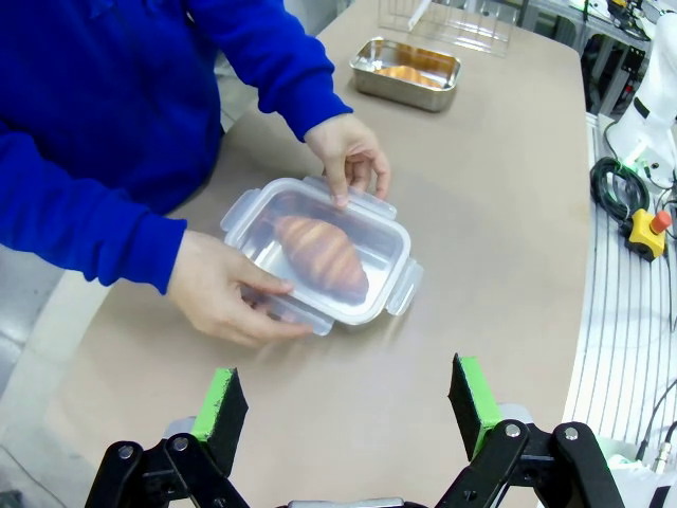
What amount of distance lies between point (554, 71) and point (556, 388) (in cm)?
69.8

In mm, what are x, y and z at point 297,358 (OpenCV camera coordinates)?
(-45, 110, 420)

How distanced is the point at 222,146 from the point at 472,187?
394mm

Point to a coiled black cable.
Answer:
(619, 191)

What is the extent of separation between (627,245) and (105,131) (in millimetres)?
905

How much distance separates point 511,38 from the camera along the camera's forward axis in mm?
765

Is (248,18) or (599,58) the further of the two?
(599,58)

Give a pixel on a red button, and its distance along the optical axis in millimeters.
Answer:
(661,221), 549 millimeters

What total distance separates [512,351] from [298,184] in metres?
0.325

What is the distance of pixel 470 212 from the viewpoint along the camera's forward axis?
0.512 metres

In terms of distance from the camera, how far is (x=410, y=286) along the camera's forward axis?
0.427 meters

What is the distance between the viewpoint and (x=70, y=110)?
12.94 inches

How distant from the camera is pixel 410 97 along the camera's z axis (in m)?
0.601

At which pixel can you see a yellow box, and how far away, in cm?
(644, 241), 58.5 cm

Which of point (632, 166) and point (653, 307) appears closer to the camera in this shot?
point (653, 307)

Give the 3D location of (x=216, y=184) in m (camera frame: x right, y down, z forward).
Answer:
(-0.182, -0.112, 0.546)

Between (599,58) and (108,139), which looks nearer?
(108,139)

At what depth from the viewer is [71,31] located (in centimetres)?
27.3

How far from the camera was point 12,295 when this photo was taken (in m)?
1.434

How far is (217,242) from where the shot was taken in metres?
0.354
